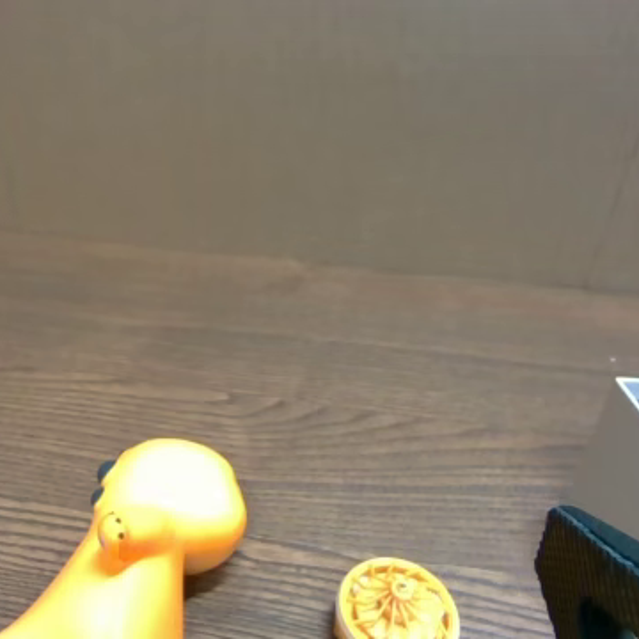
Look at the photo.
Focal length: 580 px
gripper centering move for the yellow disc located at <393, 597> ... 2.2 inches right, 5.7 inches down.
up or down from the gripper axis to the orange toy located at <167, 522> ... Down.
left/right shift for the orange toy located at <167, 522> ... 1.5 inches left.
